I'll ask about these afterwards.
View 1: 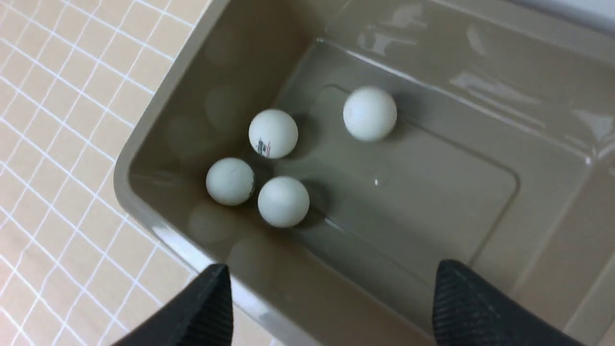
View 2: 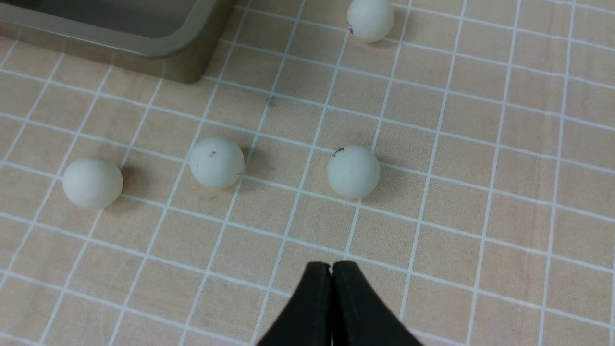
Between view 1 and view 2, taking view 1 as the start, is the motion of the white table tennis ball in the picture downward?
yes
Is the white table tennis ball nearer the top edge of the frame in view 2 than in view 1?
no
